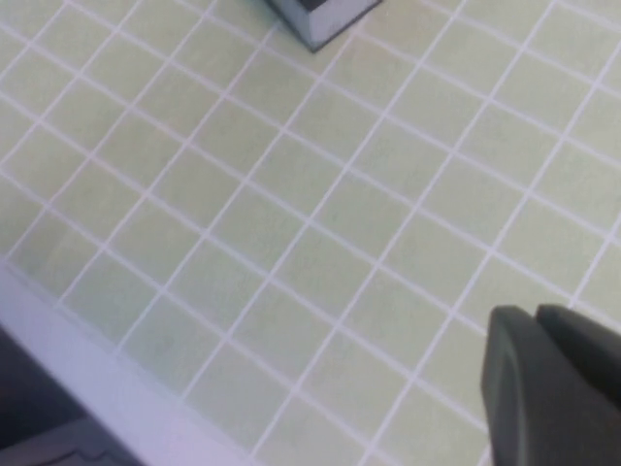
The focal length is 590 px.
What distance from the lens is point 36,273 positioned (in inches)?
14.85

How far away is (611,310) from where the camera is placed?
322 millimetres

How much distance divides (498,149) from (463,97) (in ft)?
0.135

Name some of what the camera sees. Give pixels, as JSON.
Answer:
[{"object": "case", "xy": [320, 13]}]

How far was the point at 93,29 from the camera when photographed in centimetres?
42.6

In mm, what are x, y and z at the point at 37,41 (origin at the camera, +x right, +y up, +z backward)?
(-197, 148, -430)

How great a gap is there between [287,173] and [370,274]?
0.085 m

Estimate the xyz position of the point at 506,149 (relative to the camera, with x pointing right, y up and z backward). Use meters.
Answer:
(0.119, 0.058, -0.358)

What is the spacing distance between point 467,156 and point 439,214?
4.1cm

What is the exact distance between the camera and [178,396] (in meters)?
0.340

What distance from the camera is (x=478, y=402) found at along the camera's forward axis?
0.316 m

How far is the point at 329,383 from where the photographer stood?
0.331 meters

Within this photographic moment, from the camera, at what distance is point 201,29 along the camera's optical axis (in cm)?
41.2

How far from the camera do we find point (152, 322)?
357 mm

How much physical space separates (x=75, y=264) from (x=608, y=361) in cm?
34.4
